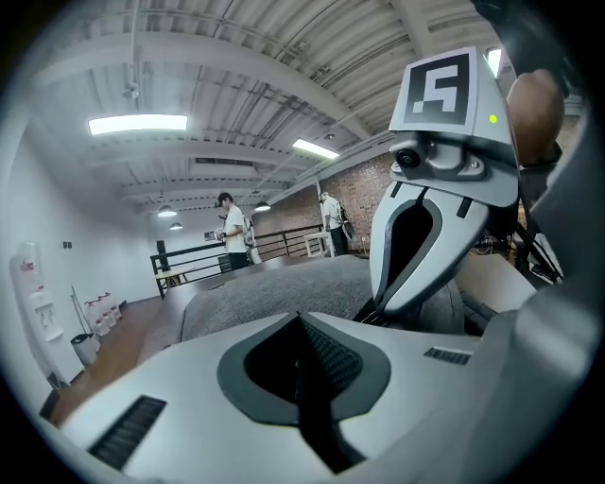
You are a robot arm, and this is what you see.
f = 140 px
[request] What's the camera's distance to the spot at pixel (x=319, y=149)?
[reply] Approximately 262.3 cm
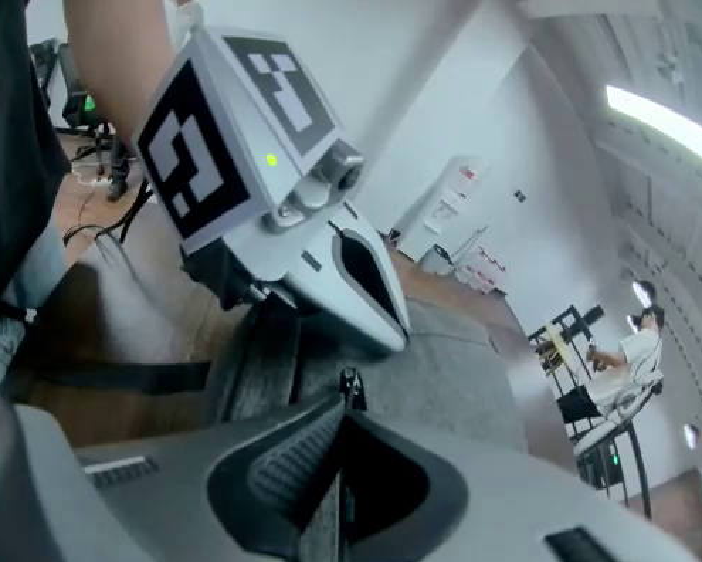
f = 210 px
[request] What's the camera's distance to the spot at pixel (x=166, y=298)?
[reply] Approximately 21.0 cm
